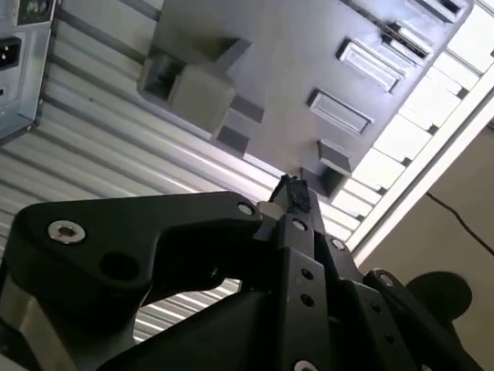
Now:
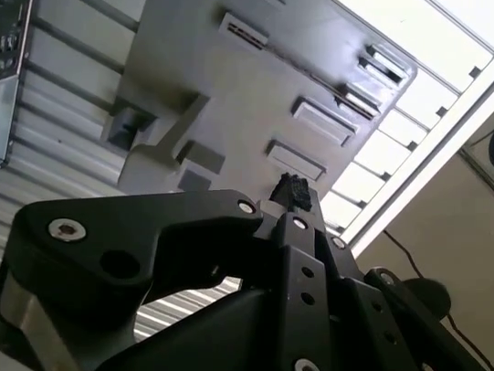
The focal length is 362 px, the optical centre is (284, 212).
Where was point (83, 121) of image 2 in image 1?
[116, 75]
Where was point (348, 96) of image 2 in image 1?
[401, 30]
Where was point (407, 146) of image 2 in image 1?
[457, 94]
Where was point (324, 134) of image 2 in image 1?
[371, 79]
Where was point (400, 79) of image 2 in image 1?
[458, 9]
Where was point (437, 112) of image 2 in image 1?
[492, 53]
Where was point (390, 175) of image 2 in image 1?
[437, 128]
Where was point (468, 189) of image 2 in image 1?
[490, 177]
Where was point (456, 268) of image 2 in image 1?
[477, 260]
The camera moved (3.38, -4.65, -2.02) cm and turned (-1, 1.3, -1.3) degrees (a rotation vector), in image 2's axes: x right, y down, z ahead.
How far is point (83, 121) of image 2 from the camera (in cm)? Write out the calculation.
Same point in image 1: (116, 75)
Lens distortion: small
With the camera's turn undone = (116, 75) rotated by (1, -1.3, 1.3) degrees = (108, 62)
Disparity in y = 62 − 121 = -59 px
Pixels from centre = 62 − 212 = -150 px
Depth = (focal length × move down − pixels from centre × move ahead) ÷ disparity = (362 × (-4.65) − (-150) × (-2.02)) ÷ (-59) = (-1683.3 − 303) ÷ (-59) = -1986.3 ÷ (-59) = 33.7 cm
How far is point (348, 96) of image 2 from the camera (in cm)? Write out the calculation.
Same point in image 1: (401, 30)
Lens distortion: small
With the camera's turn undone = (401, 30) rotated by (1, -1.3, 1.3) degrees = (397, 26)
Disparity in y = 26 − 96 = -70 px
Pixels from centre = 26 − 212 = -186 px
Depth = (focal length × move down − pixels from centre × move ahead) ÷ disparity = (362 × (-4.65) − (-186) × (-2.02)) ÷ (-70) = (-1683.3 − 375.72) ÷ (-70) = -2059.02 ÷ (-70) = 29.4 cm
